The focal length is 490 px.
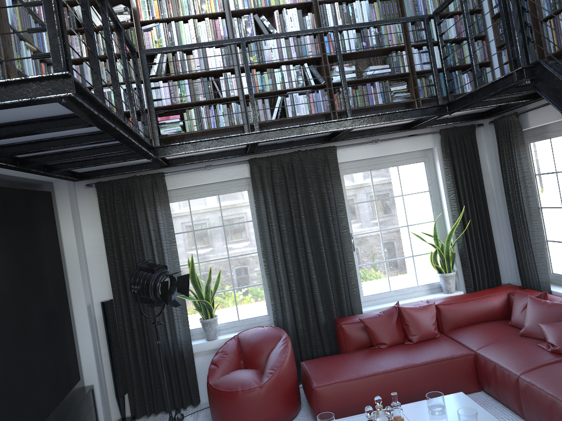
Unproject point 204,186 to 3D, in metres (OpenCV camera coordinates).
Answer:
(-0.81, -0.05, 5.17)

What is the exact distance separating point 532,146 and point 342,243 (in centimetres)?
217

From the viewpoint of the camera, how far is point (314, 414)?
4.06 m

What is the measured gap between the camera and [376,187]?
540cm

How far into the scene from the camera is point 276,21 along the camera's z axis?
4926 mm

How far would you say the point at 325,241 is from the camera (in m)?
5.07

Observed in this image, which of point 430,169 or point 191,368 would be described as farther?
point 430,169

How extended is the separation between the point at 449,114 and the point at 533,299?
1.80 meters

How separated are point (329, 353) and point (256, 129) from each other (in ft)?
8.02

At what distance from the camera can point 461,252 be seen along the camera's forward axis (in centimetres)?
526

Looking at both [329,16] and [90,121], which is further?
[329,16]

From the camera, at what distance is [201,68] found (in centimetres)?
483

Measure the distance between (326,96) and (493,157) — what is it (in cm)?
204

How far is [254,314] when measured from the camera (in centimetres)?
520

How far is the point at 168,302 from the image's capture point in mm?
4164

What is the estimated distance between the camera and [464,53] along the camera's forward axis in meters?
5.15

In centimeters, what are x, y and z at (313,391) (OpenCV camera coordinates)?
(27, 166, 403)

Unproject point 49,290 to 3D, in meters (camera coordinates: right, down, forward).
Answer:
(-1.96, 0.84, 4.11)

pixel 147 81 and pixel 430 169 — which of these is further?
pixel 430 169

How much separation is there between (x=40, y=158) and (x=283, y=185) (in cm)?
236

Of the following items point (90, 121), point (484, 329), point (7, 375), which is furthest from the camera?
point (484, 329)

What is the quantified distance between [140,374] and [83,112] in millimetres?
3435

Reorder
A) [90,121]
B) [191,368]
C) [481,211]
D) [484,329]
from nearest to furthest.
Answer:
[90,121]
[484,329]
[191,368]
[481,211]
